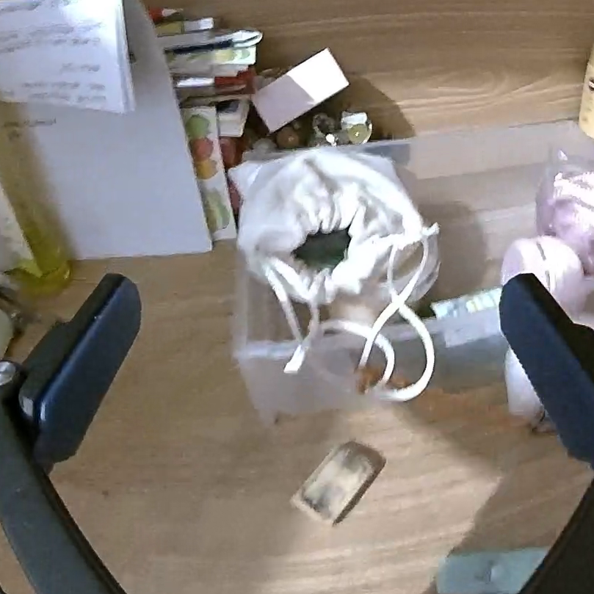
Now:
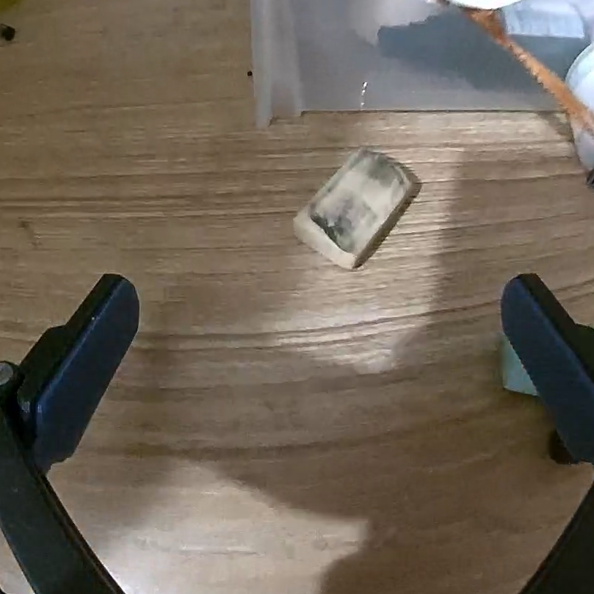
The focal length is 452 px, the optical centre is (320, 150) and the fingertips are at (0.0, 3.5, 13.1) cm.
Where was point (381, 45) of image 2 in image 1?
[342, 382]
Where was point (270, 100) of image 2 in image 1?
[269, 411]
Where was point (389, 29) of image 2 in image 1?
[345, 375]
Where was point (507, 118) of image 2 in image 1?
[459, 394]
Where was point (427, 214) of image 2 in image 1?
[390, 482]
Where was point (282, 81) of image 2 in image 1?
[274, 406]
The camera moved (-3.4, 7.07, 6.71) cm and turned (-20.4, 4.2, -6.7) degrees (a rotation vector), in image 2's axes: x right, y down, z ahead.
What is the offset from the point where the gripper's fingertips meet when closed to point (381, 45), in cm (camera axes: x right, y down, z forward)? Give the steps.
Same point in image 1: (342, 382)
Lens distortion: too large to triangulate
Depth by eye ~ 15.1 cm
Right of the camera = (x - centre x) * depth / focal length = (381 - 320) * 15.1 / 452 = 2.0 cm
Down from the camera = (y - centre y) * depth / focal length = (45 - 150) * 15.1 / 452 = -3.5 cm
From the fingertips = (right, down, depth) - fingertips = (2.0, -3.5, 15.1) - (0.0, 3.5, 13.1) = (2.0, -7.0, 2.0) cm
Between the fingers? no
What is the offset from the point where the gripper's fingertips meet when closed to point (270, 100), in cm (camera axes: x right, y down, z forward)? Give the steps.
Same point in image 1: (269, 411)
Lens distortion: too large to triangulate
Depth by eye ~ 16.7 cm
Right of the camera = (x - centre x) * depth / focal length = (270 - 320) * 16.7 / 452 = -1.8 cm
Down from the camera = (y - centre y) * depth / focal length = (100 - 150) * 16.7 / 452 = -1.8 cm
From the fingertips = (right, down, depth) - fingertips = (-1.8, -1.8, 16.7) - (0.0, 3.5, 13.1) = (-1.8, -5.3, 3.6) cm
Between the fingers? no
